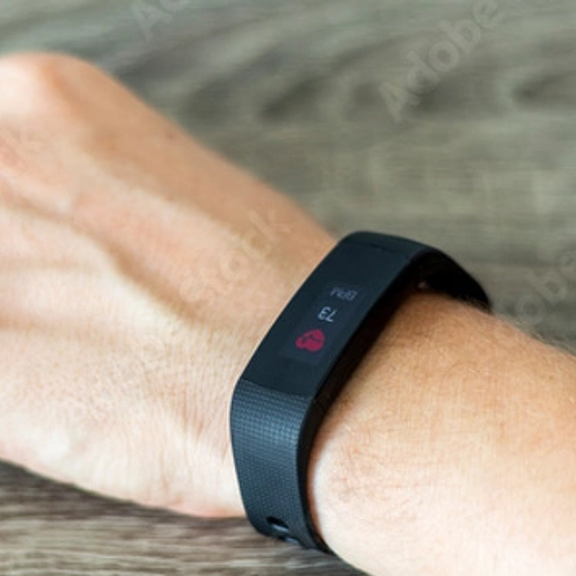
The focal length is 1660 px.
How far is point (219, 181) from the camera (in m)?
0.36
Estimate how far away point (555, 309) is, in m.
0.36
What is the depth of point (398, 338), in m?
0.32
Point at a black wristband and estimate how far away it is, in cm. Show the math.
Pixel: (320, 366)
Opposite edges: (245, 509), (398, 239)
Apparent size = √((398 − 245)² + (509 − 239)²) = 310 px
Physical size ≈ 5.8 cm
Depth = focal length × physical size ÷ apparent size = 1660 × 5.8 ÷ 310 = 31.1 cm
